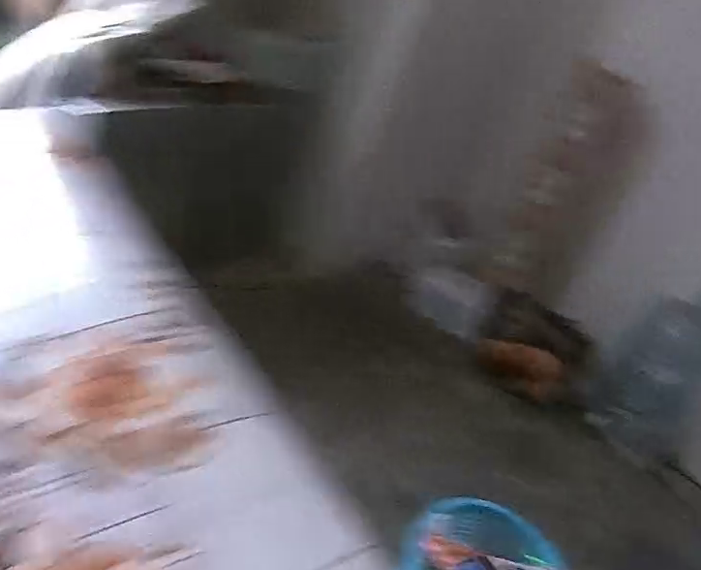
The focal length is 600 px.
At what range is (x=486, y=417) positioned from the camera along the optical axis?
4.292 ft

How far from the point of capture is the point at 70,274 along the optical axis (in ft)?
1.145

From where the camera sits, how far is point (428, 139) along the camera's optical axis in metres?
1.548

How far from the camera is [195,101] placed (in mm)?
1036

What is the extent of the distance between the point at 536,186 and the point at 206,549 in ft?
4.840

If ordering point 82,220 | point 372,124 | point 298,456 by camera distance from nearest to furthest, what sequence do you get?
point 298,456, point 82,220, point 372,124

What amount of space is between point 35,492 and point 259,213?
1198mm

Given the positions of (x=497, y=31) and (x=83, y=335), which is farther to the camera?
(x=497, y=31)

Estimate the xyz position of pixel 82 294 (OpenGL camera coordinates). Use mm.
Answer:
(-160, -2, -336)

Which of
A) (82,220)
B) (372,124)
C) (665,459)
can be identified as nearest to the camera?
(82,220)

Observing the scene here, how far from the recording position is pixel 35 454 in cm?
22.9

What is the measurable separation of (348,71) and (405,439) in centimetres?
81.5

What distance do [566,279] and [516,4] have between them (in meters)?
0.791

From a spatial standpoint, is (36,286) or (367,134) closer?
(36,286)

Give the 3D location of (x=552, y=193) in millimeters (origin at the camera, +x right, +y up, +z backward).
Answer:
(542, 254, -1517)

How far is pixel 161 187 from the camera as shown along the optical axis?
1063mm

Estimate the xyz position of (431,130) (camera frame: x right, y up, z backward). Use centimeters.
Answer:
(22.4, 40.5, -153.1)

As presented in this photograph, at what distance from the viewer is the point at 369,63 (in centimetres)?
129.7

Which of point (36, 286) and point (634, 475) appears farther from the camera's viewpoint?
point (634, 475)

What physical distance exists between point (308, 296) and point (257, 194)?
26.8 centimetres

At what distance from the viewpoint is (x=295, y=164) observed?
141.1 centimetres

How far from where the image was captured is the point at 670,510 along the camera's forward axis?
1.349m

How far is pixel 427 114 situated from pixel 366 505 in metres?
0.967
